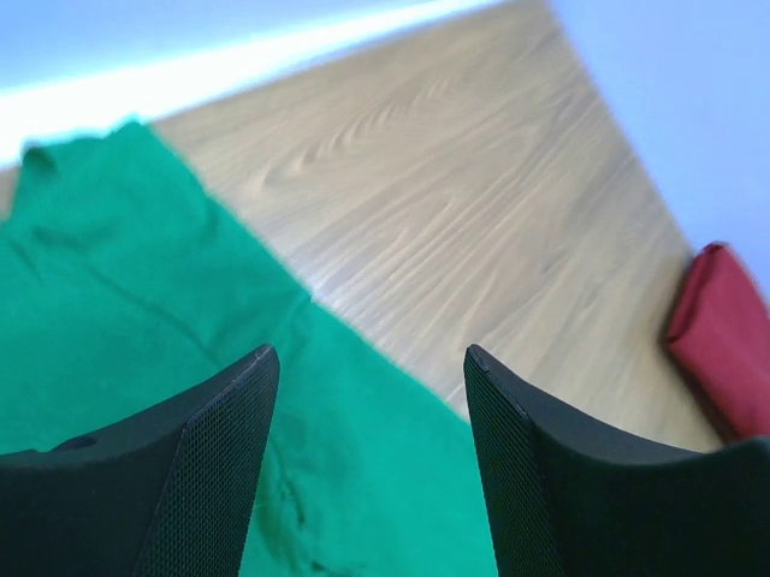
tcp to the green cloth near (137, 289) along the approach axis, how far
Round it. Don't use digits. Seven centimetres.
Which way is the green cloth, left or right of the gripper jaws? Left.
